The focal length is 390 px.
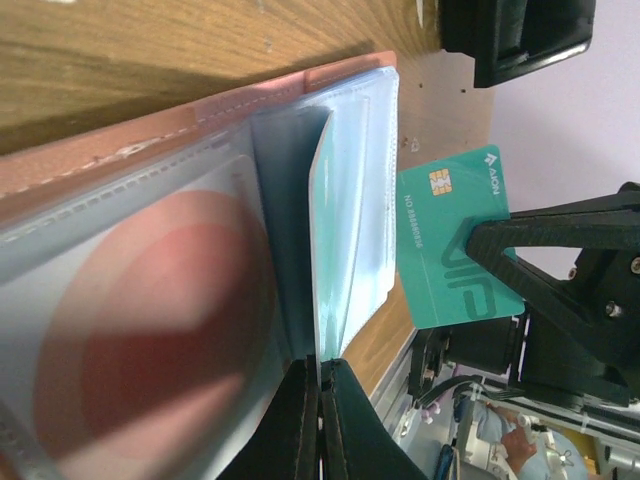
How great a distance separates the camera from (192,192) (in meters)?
0.077

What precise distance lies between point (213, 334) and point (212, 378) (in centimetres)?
1.1

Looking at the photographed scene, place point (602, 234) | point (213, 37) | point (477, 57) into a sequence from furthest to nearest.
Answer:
1. point (477, 57)
2. point (602, 234)
3. point (213, 37)

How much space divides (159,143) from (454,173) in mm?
132

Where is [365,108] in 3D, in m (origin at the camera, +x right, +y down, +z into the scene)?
(0.015, -0.042, 0.122)

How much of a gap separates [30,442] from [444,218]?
160mm

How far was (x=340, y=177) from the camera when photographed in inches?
4.52

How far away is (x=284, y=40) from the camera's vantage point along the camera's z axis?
3.87 inches

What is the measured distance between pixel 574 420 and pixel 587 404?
0.381 metres

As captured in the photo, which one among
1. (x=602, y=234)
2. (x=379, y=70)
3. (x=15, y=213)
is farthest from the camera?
(x=602, y=234)

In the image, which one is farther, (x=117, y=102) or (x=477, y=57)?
(x=477, y=57)

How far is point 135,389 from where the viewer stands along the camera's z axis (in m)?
0.071

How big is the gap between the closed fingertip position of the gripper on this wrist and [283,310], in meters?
0.027

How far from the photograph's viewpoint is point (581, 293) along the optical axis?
0.595 feet

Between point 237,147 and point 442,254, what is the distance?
126mm

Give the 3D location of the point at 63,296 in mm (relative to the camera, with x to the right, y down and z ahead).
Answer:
(-37, 8, 57)

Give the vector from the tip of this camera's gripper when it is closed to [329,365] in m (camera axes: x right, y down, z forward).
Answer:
(0.002, -0.006, -0.004)

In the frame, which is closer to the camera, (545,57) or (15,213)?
(15,213)

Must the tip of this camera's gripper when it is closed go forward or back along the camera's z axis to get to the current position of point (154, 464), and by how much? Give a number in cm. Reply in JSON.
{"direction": "back", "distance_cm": 1.7}

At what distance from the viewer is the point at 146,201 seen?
0.067m

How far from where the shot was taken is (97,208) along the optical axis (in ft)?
0.196

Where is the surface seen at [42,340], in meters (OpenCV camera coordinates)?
(-0.039, 0.014, 0.055)

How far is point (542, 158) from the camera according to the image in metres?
0.583

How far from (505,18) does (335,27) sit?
130 millimetres

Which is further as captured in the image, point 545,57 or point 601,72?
point 601,72

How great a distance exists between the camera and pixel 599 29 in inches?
20.07

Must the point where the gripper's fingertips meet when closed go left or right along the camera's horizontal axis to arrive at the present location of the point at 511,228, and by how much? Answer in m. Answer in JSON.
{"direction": "right", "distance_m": 0.082}
